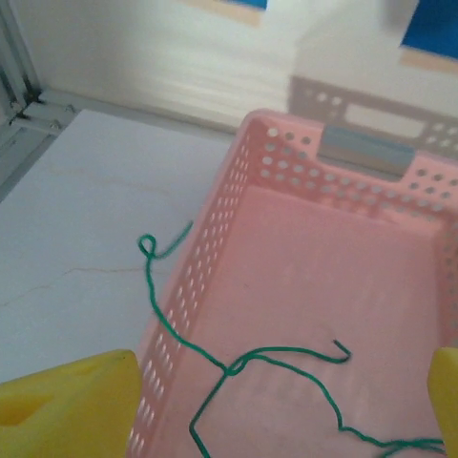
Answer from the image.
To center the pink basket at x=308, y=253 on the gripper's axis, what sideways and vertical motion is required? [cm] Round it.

right by 2 centimeters / down by 9 centimeters

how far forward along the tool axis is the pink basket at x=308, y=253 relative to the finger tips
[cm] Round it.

22 centimeters

